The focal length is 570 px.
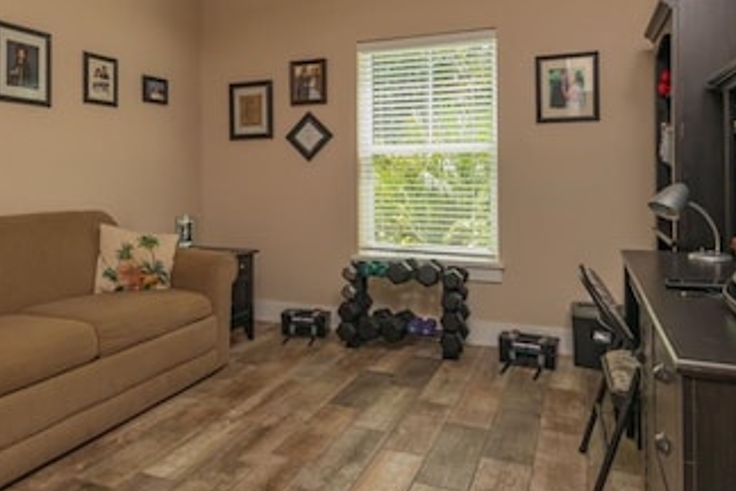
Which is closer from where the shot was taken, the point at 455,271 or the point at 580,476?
the point at 580,476

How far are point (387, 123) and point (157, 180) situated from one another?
174 centimetres

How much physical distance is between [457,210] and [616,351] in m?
1.64

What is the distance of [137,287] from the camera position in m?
3.21

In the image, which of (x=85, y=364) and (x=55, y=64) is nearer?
(x=85, y=364)

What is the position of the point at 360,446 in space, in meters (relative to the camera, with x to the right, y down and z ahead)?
(-0.05, 0.83, 2.57)

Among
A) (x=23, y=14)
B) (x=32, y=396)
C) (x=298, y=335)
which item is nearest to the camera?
(x=32, y=396)

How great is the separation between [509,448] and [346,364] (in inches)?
48.9

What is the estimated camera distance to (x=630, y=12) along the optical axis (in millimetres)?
3452

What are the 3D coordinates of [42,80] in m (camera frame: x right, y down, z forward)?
(-1.91, -0.97, 3.10)

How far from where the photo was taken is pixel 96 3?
3416 mm

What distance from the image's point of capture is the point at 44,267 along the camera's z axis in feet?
9.64

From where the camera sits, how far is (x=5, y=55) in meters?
2.88

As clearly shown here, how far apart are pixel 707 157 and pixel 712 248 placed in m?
0.39

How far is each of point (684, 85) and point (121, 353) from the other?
2.78 metres

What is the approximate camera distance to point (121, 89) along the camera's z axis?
12.1ft

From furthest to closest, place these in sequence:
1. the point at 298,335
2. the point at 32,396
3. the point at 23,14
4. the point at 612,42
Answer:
1. the point at 298,335
2. the point at 612,42
3. the point at 23,14
4. the point at 32,396

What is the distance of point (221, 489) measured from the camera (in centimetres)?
219

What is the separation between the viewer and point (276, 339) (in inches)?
160

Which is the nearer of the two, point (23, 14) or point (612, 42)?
point (23, 14)

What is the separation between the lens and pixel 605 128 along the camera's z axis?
11.8 feet

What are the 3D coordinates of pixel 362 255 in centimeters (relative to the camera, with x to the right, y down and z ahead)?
(-6, 4, 418)

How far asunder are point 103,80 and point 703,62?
3.34 metres
